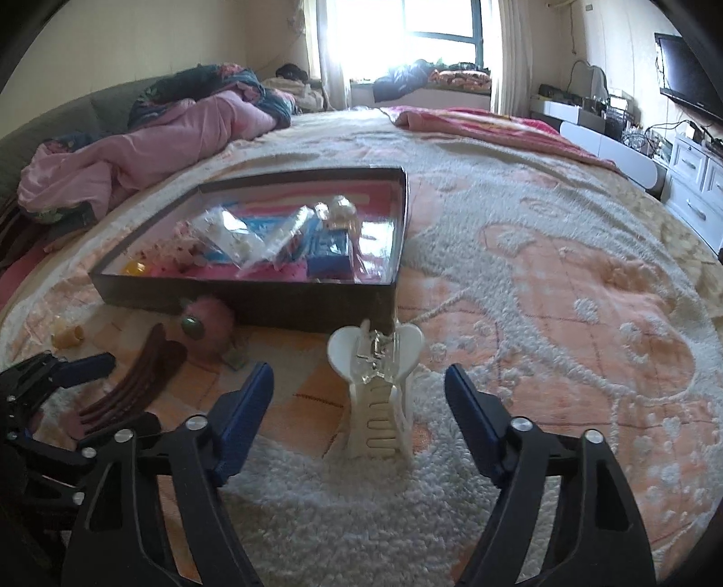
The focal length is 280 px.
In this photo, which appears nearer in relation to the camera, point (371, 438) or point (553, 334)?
point (371, 438)

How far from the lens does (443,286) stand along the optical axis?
192 mm

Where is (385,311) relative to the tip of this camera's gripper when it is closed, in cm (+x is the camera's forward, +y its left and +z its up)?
(1.6, -1.3, 2.9)

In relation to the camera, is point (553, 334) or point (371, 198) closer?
point (553, 334)

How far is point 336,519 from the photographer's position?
8.0 centimetres

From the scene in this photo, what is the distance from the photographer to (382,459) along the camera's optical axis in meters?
0.099

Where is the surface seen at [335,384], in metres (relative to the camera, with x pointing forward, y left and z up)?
(0.134, 0.012, -0.044)

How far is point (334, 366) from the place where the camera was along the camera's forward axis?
105 millimetres

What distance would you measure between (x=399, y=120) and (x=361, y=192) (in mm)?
594

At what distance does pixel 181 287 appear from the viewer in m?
0.157

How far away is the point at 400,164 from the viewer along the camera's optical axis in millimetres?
435

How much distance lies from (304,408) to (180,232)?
0.649 ft

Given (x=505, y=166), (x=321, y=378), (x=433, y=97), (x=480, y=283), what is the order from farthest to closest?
(x=433, y=97) > (x=505, y=166) > (x=480, y=283) > (x=321, y=378)

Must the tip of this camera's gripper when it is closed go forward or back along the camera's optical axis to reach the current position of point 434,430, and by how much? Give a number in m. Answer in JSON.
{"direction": "back", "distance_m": 0.019}

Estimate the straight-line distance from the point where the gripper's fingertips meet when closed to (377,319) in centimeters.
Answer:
3.3

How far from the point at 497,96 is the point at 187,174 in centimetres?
268.1

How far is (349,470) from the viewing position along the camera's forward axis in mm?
96

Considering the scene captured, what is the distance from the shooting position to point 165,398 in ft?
0.411

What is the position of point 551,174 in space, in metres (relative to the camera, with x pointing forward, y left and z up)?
(0.388, -0.360, 0.227)

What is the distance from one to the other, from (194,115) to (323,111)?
1.731 m

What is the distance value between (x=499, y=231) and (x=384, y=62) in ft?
9.824

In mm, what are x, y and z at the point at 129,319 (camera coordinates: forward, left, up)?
(180, 200, -20)

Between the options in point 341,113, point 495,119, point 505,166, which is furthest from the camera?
point 341,113

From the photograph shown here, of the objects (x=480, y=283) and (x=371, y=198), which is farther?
(x=371, y=198)

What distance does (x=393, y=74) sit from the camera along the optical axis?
2.050 m

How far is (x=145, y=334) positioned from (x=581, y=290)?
348 millimetres

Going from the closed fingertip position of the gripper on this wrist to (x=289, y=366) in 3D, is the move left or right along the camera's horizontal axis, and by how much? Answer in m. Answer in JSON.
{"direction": "left", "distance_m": 0.038}
